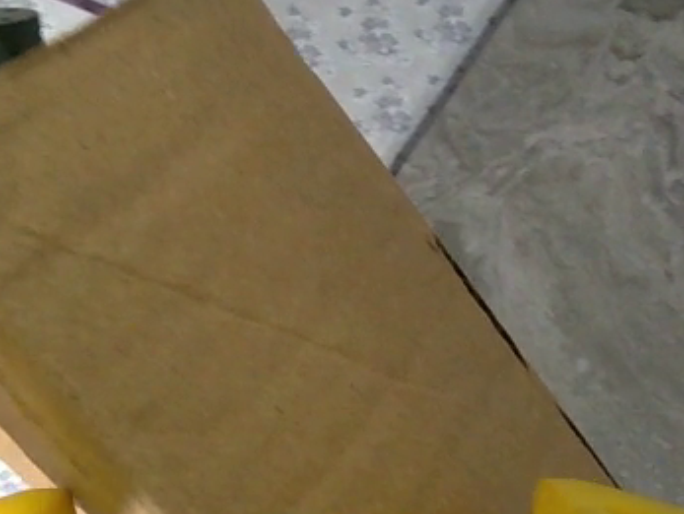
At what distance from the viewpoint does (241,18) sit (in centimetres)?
10.3

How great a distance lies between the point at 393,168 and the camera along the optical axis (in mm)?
865

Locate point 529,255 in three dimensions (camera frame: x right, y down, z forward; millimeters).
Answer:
(148, -2, 621)

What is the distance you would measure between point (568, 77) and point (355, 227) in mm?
626

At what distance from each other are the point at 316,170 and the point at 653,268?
46.7 centimetres

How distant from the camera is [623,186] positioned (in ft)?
1.896

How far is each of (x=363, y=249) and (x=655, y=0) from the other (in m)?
0.624

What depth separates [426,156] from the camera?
80.8 centimetres

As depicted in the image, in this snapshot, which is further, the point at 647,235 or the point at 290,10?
the point at 290,10

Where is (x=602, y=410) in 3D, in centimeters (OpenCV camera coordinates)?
(16.6, 9.8, 50.6)

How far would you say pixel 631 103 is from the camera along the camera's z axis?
1.995 feet

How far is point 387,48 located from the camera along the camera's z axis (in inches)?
32.19

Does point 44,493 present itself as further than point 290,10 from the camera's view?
No

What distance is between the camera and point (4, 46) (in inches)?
13.82

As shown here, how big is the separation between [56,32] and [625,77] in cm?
50.3

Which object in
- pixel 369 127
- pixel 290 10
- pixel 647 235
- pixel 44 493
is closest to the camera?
pixel 44 493

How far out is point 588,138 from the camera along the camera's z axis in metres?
0.628

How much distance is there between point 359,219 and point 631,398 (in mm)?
433

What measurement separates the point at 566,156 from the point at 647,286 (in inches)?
6.22

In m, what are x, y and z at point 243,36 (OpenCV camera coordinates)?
(-0.013, -0.030, 0.103)

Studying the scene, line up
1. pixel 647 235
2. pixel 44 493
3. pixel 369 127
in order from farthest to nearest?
1. pixel 369 127
2. pixel 647 235
3. pixel 44 493

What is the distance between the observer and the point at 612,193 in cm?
58.3
